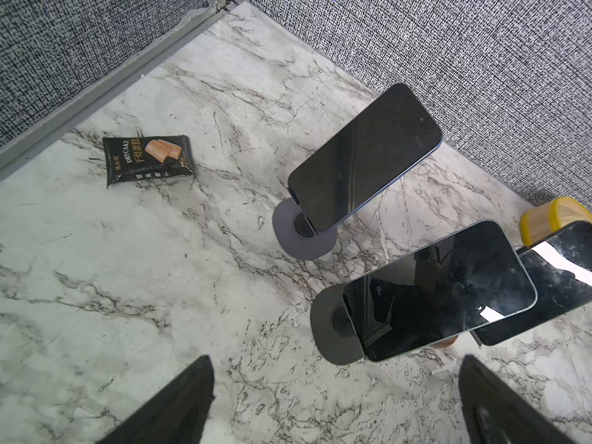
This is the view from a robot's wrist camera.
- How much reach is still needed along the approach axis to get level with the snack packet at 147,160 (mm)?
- 189 millimeters ahead.
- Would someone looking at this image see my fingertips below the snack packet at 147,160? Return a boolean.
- True.
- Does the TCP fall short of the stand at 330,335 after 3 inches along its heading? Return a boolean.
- true
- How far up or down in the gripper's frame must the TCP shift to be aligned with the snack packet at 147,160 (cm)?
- Go 3.1 centimeters up.
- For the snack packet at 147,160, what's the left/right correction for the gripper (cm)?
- Roughly 18.6 centimeters left.
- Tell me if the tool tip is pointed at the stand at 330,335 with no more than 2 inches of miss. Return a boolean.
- false
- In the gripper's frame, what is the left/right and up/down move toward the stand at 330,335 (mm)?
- It's 1 millimeter left and 137 millimeters down in the gripper's frame.
